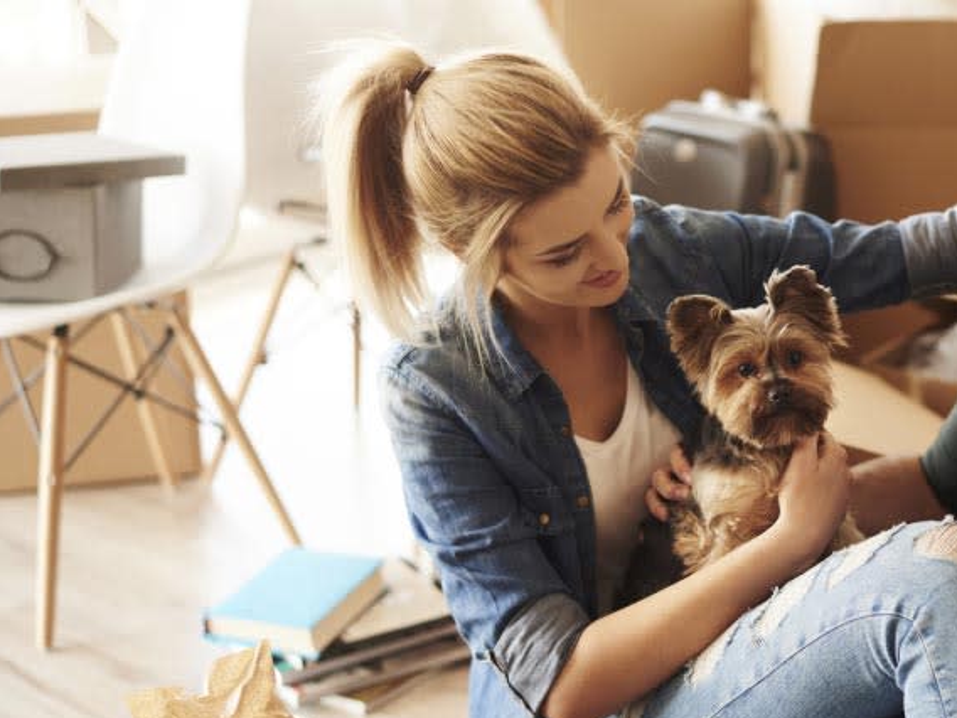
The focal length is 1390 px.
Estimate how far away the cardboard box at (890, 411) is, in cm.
246.5
